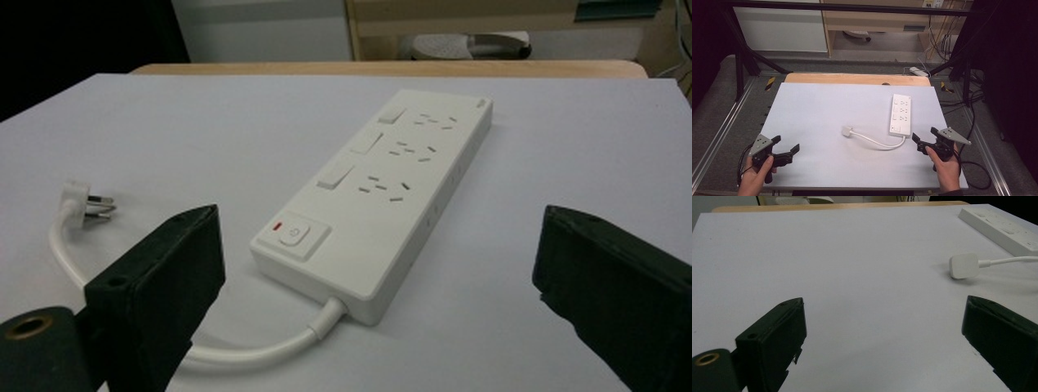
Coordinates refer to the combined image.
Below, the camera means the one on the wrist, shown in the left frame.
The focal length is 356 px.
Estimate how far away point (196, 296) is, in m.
0.079
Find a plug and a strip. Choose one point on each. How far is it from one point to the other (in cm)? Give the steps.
Plug: pixel (82, 199), depth ≈ 26.9 cm
Strip: pixel (392, 175), depth ≈ 24.0 cm
Offset across the image ≈ 23.3 cm
Depth offset = 26.9 − 24.0 = 2.9 cm
Total distance = √(offset across the image² + depth offset²) = √(23.3² + 2.9²) = 23.5 cm
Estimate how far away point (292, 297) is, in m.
0.207
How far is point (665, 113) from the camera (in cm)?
28.6
